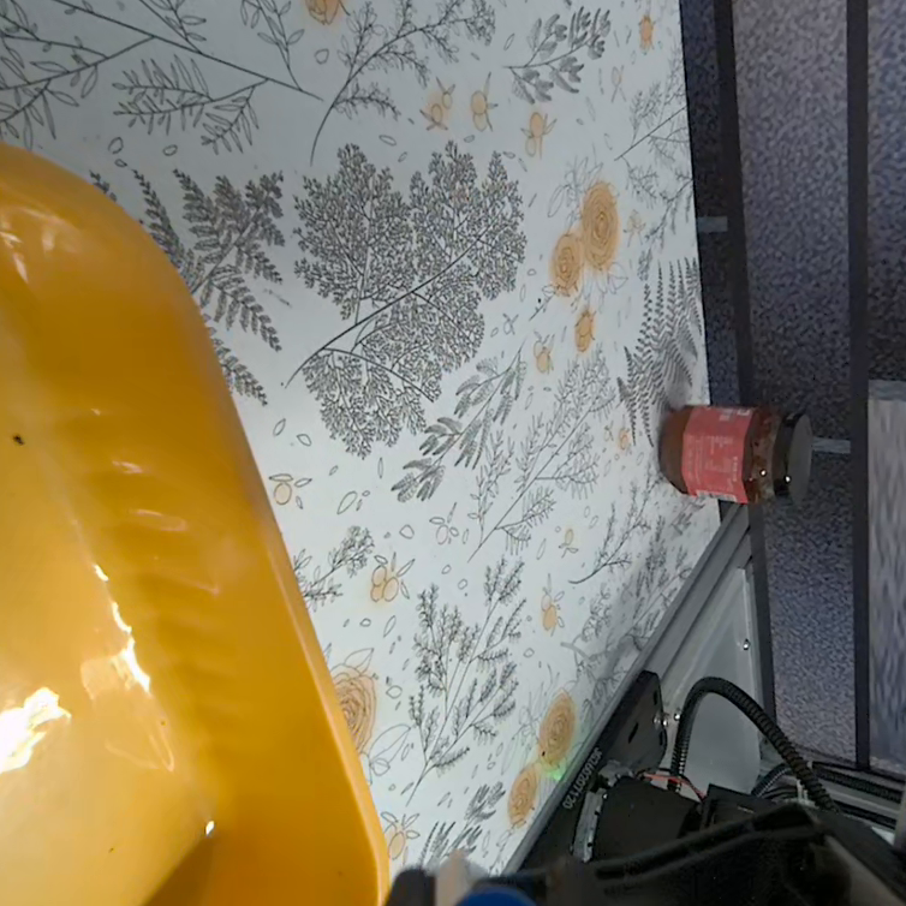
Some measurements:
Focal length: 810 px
Estimate the camera's range to the small can at (737, 452). Write numbers in words.
five hundred millimetres
